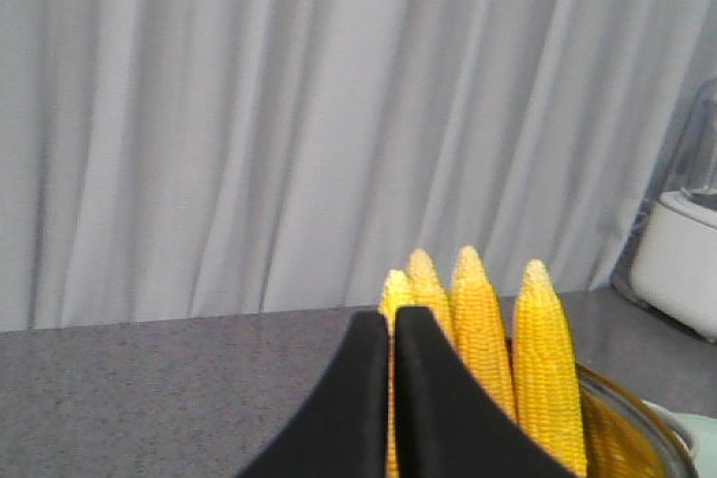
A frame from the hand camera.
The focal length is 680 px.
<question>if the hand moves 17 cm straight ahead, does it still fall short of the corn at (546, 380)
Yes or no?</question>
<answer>yes</answer>
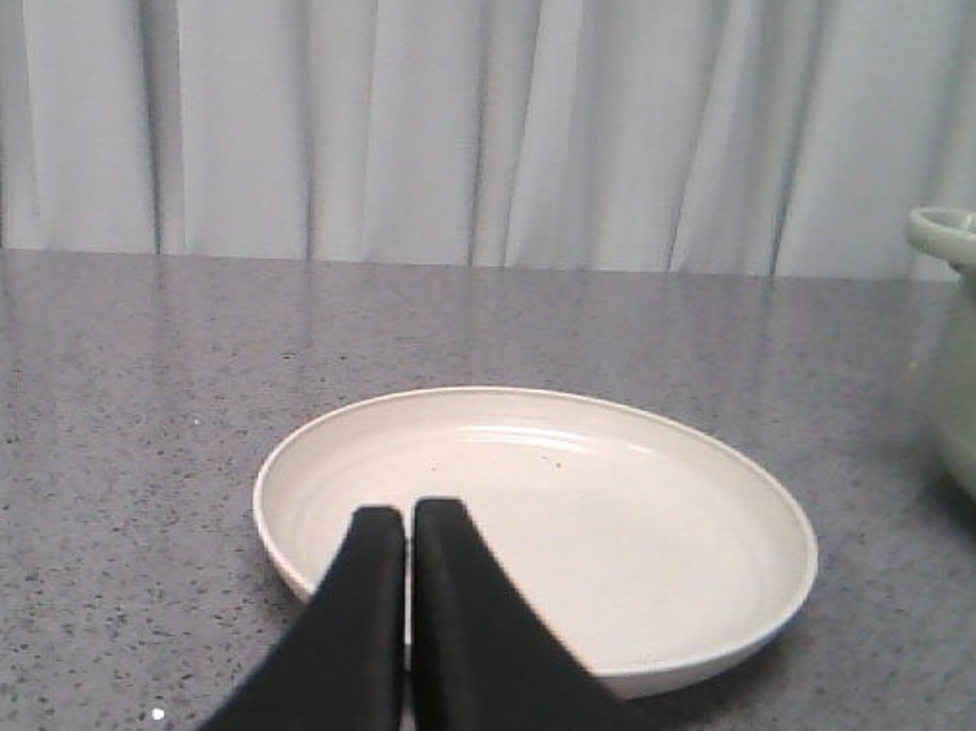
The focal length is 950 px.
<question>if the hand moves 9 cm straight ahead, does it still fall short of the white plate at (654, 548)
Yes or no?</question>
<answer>yes</answer>
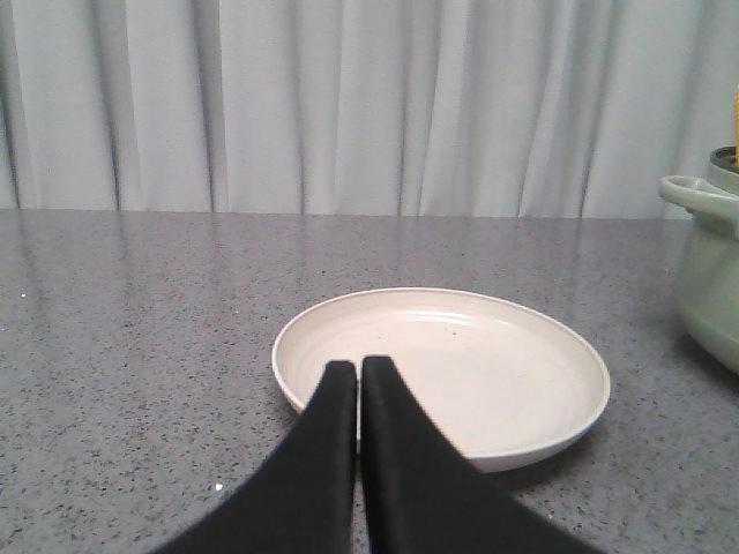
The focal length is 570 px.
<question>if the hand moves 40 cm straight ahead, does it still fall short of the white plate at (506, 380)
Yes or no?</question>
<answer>no</answer>
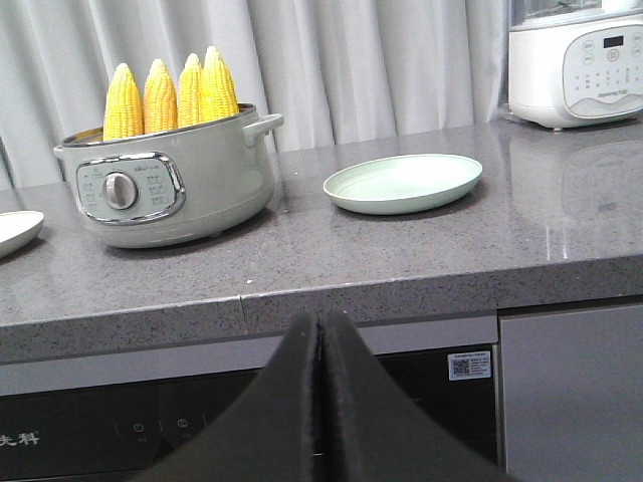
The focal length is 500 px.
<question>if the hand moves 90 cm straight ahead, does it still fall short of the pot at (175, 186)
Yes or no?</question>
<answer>no</answer>
